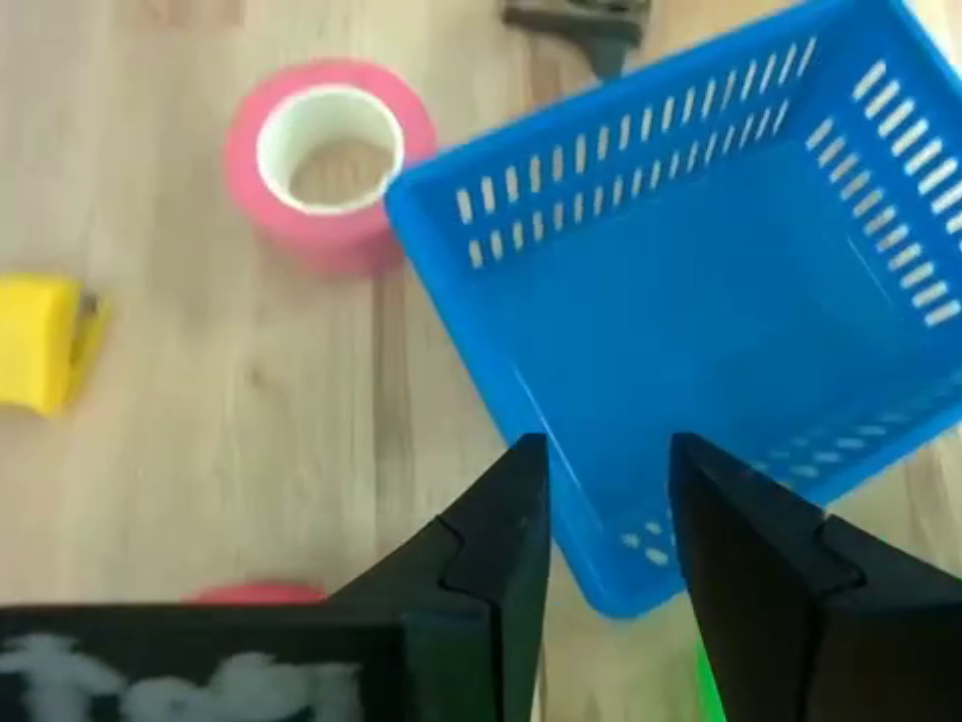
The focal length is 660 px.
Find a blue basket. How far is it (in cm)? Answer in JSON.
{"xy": [766, 281], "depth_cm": 21.7}
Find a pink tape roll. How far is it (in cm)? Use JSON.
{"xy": [325, 155], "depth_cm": 21.7}
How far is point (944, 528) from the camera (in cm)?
20.4
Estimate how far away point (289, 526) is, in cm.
18.8
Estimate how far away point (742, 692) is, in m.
0.085
